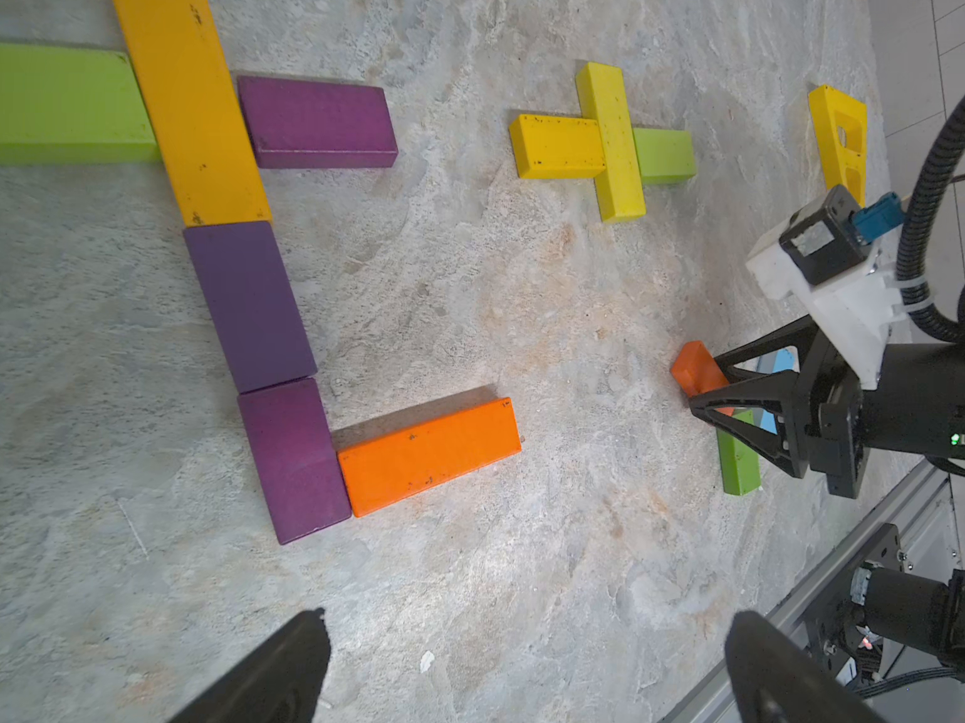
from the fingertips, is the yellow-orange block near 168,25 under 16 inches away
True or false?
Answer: True.
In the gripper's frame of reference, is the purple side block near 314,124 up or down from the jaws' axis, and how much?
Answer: Up by 4.0 inches.
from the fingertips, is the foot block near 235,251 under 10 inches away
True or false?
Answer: True.
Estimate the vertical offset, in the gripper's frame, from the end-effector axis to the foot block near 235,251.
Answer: Up by 2.3 inches.
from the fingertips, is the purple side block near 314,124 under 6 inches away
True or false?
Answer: False.
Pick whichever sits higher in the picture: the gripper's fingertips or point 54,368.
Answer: Point 54,368.
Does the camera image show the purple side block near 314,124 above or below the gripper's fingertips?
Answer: Above.
